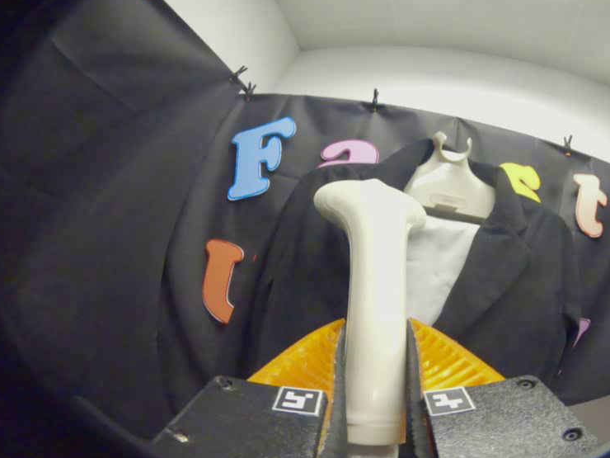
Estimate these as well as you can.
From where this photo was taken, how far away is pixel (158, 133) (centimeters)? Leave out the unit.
73.9
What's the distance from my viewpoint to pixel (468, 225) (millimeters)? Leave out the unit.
264
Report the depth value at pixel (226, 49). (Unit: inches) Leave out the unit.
49.6
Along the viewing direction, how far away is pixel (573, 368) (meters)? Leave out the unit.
0.436
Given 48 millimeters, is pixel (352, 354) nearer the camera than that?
no
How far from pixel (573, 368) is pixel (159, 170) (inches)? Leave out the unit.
61.9
